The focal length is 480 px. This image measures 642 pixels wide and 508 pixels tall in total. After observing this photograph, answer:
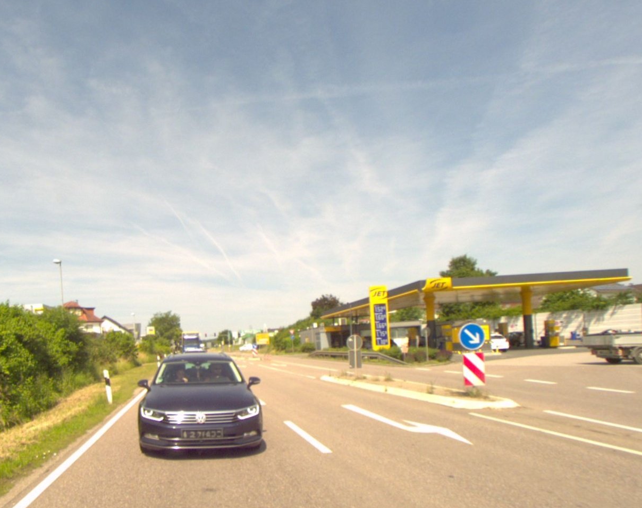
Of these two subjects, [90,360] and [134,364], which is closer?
[90,360]

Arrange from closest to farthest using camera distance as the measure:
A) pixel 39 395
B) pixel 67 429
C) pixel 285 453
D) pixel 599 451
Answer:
pixel 285 453, pixel 599 451, pixel 67 429, pixel 39 395

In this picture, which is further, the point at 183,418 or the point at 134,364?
the point at 134,364

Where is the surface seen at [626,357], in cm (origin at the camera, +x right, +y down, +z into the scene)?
(1317, 499, 2564)

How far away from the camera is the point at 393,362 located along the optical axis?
106 ft

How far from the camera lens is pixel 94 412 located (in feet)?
36.4

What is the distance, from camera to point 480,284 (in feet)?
139

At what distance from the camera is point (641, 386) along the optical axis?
58.1 ft

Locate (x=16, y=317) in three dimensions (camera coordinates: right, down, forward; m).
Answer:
(-11.16, 2.09, 15.67)

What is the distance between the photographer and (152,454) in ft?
19.1

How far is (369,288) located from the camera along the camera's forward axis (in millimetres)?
42489

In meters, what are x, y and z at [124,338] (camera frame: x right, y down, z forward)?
(-16.92, 6.88, 38.74)

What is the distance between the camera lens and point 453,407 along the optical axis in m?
11.6

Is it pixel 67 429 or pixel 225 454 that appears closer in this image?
pixel 225 454

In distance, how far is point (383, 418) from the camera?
35.0 ft

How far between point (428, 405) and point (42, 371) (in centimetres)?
1330

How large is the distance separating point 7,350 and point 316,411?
9391mm

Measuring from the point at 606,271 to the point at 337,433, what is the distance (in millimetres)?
41324

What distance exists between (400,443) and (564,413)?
5.34m

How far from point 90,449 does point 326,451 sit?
394 centimetres

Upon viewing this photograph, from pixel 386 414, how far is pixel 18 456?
7985mm

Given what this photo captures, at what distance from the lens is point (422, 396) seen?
13529 millimetres

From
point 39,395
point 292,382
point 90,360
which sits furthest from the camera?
point 90,360
